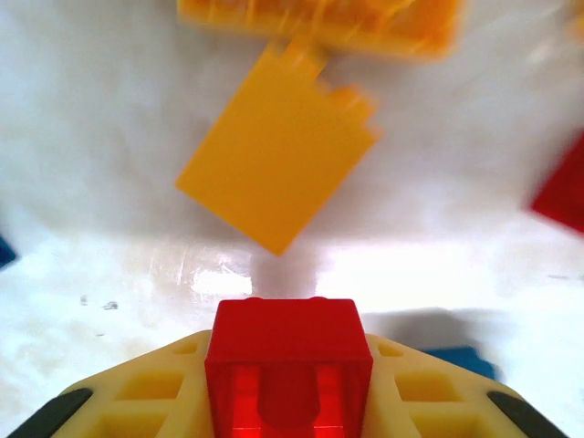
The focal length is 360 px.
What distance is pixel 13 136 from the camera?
4.32 inches

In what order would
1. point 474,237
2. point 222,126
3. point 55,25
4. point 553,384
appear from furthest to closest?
1. point 553,384
2. point 474,237
3. point 55,25
4. point 222,126

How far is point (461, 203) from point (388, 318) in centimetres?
4.9

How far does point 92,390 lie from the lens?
0.207 feet

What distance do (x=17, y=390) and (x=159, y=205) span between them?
10.2cm

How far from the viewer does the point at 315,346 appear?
0.069m

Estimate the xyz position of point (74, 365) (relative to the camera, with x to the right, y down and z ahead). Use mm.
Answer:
(-83, 56, 139)

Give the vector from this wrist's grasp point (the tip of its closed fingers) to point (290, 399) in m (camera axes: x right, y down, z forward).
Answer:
(0.000, 0.000, -0.024)

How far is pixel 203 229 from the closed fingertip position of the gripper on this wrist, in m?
0.051

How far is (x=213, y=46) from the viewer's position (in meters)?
0.102

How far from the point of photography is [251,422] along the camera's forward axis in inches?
2.85

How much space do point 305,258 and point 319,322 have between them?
0.051 meters

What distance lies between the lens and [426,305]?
0.434 ft

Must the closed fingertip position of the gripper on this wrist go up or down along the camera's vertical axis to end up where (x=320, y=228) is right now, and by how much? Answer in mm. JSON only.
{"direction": "up", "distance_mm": 32}

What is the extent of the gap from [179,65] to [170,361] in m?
0.081

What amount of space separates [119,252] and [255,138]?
0.073 m

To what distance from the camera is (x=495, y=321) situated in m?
0.135

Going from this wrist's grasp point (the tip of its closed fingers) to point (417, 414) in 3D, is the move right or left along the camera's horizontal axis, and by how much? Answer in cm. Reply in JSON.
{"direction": "right", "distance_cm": 2.0}

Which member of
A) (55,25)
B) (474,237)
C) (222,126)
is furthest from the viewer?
(474,237)

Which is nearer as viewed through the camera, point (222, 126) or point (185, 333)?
point (222, 126)

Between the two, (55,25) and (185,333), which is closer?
(55,25)

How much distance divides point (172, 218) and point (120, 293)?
0.118 feet

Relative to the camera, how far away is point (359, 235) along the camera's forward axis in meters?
0.123

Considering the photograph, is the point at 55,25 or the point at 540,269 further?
the point at 540,269

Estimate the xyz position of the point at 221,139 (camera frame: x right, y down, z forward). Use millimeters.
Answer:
(-15, -19, 80)

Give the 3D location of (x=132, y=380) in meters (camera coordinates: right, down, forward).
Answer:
(-0.028, 0.029, 0.066)

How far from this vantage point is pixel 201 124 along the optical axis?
0.359ft
